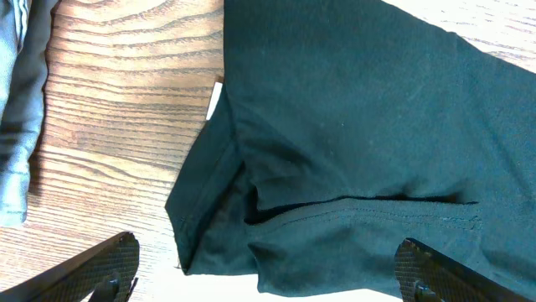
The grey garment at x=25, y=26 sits 16.1 cm from the gripper's fingertips.
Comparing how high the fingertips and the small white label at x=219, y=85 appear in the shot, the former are lower.
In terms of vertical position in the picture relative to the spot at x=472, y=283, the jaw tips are further up.
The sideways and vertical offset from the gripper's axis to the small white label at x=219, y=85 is 3.2 cm left and 3.3 cm up.
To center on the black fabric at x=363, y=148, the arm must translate right.
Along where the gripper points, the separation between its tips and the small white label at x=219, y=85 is 10.9 cm.
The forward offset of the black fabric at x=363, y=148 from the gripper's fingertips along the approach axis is 8.9 cm.
